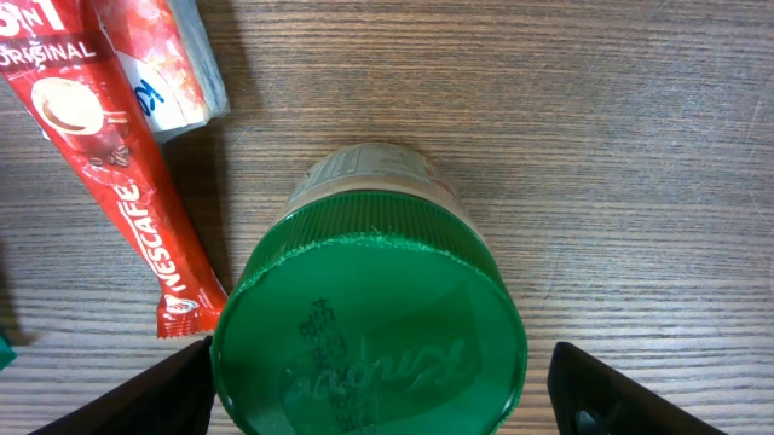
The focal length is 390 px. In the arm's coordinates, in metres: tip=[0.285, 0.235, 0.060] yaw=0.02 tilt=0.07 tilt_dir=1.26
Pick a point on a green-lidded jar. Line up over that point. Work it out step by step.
Green-lidded jar: at (369, 344)
Going straight down, the gripper lands at: (382, 360)
Error right in the image ~ -0.003 m
Error up in the image ~ 0.014 m
Image right, in the arm's axes = (cos(yaw), sin(yaw)) = (cos(0.02), sin(0.02)) = (1.000, 0.020)
Image up, in the arm's axes = (-sin(yaw), cos(yaw)) = (-0.020, 1.000)
Move = error right * image right + error up * image up = -0.003 * (1.000, 0.020) + 0.014 * (-0.020, 1.000) = (-0.003, 0.014) m
Goal = tip + move = (0.285, 0.235) + (-0.003, 0.014) = (0.282, 0.249) m
Length of the move = sqrt((-0.003)**2 + 0.014**2) = 0.014 m
Lined up to begin with (within 0.02 m)? 0.014 < 0.02, so yes
